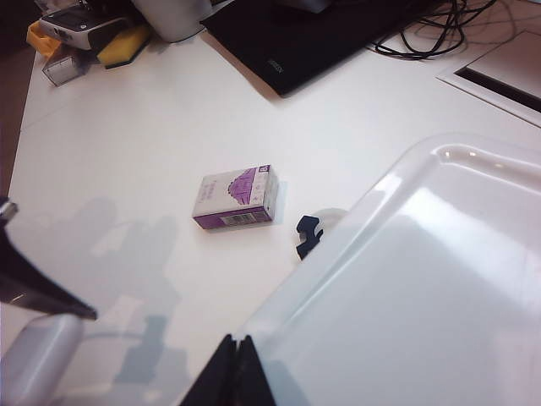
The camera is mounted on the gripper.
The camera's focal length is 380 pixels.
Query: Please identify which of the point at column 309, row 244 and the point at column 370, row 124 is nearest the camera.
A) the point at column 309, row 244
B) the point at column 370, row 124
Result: A
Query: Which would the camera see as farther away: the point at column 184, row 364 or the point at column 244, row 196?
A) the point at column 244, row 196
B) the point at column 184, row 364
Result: A
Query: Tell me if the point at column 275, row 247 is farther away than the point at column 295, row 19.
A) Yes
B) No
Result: B
